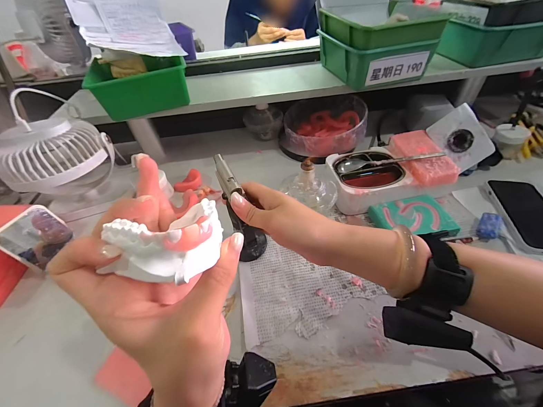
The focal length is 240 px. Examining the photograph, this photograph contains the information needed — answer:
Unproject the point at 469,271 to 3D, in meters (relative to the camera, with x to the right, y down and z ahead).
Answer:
(0.173, 0.060, 0.212)

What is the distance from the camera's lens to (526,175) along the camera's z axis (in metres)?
0.46

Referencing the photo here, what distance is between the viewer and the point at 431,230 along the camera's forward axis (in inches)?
14.21

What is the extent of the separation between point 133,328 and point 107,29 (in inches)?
20.49

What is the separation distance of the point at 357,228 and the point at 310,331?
0.492ft

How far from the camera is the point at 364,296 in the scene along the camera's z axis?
32.2 cm

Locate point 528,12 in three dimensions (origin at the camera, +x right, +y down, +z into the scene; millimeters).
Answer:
(437, -325, 411)

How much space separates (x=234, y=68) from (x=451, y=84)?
1.716 feet

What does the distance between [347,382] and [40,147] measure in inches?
19.56

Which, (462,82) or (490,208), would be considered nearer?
(490,208)

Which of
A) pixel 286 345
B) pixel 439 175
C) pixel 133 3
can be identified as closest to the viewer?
pixel 286 345

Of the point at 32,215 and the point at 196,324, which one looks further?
the point at 32,215

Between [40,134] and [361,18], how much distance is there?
1.997ft

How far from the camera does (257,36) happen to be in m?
1.06

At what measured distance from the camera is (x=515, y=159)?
1.664 feet

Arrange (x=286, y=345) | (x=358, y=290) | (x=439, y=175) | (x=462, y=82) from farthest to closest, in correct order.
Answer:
1. (x=462, y=82)
2. (x=439, y=175)
3. (x=358, y=290)
4. (x=286, y=345)

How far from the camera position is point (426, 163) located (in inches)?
16.00

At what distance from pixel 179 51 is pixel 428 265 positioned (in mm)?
503

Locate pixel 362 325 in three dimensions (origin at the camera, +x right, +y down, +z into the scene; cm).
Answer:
(11.3, 15.0, 29.9)

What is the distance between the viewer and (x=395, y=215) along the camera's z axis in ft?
1.27

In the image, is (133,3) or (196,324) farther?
(133,3)

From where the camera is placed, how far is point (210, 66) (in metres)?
0.54

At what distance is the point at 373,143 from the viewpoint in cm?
56.5
